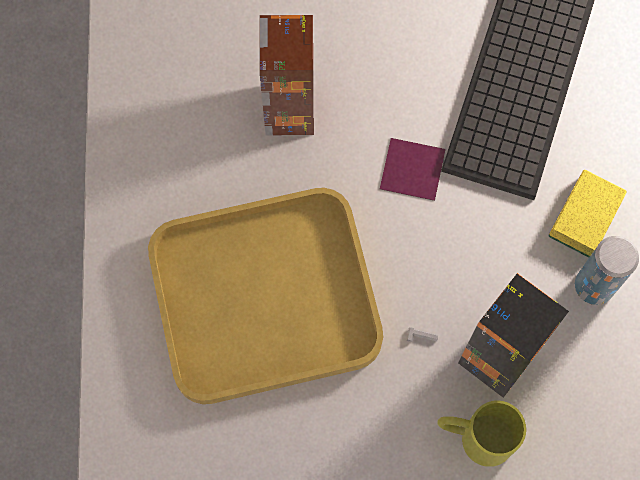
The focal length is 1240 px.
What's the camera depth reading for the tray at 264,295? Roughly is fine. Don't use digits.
one hundred sixty-one centimetres
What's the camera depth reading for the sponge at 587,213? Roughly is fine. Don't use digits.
one hundred sixty-two centimetres
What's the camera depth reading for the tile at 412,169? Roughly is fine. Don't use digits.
one hundred sixty-seven centimetres
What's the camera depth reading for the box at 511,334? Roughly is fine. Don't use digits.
one hundred thirty-eight centimetres
